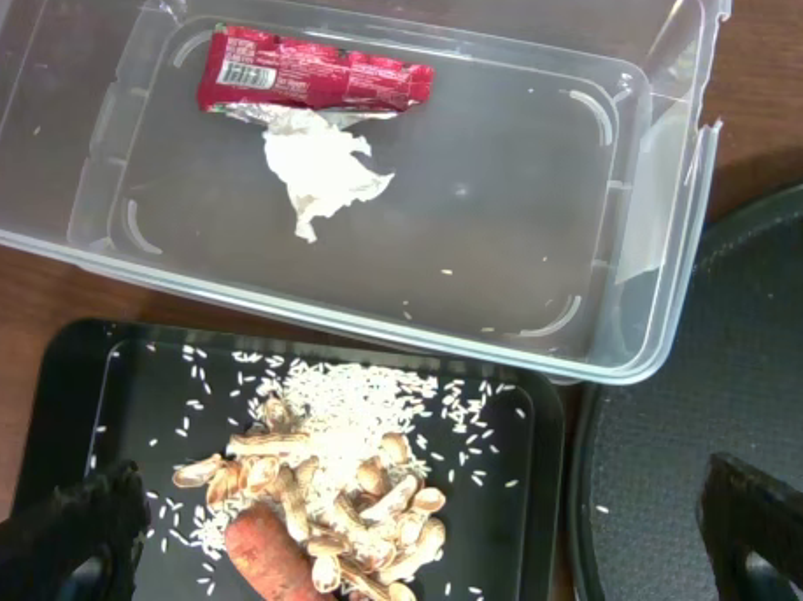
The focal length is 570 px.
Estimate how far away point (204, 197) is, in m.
0.346
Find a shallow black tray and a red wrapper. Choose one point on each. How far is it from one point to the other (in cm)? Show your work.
Shallow black tray: at (120, 384), depth ≈ 33.3 cm
Red wrapper: at (269, 69), depth ≈ 34.4 cm
Gap across the image ≈ 20.8 cm
Depth gap = 34.4 − 33.3 = 1.1 cm
Straight-line distance = √(gap across the image² + depth gap²) = √(20.8² + 1.1²) = 20.8 cm
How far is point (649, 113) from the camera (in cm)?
32.1
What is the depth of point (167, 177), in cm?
35.0
